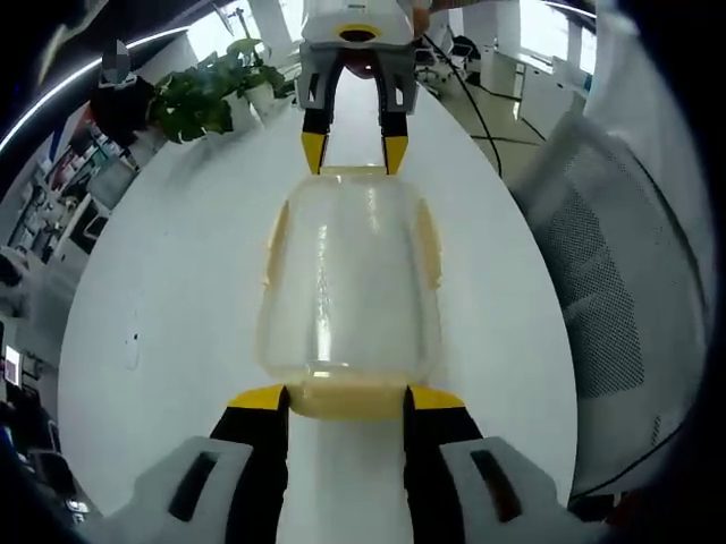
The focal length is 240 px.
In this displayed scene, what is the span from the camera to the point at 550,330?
0.19 meters

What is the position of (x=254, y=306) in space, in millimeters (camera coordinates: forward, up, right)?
(257, -37, -119)

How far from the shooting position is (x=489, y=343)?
7.85 inches

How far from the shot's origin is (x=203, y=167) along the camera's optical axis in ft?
1.60

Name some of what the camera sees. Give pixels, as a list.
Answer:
- plant (210, 91)
- container (349, 285)

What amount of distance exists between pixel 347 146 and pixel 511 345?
39.9 centimetres

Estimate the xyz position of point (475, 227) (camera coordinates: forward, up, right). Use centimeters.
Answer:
(26.7, 5.8, 14.5)

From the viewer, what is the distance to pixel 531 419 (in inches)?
5.99

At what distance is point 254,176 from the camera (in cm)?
39.7

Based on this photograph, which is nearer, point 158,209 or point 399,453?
point 399,453

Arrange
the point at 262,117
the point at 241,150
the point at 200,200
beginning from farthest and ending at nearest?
the point at 262,117 > the point at 241,150 > the point at 200,200

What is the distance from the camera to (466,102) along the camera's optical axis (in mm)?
2063

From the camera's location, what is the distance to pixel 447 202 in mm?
292

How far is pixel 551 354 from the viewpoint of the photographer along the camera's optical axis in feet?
0.58

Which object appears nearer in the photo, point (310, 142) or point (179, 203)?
point (310, 142)

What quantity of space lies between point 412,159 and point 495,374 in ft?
1.07

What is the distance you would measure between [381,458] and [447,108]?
284.0 centimetres

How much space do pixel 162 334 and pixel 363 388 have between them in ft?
1.07
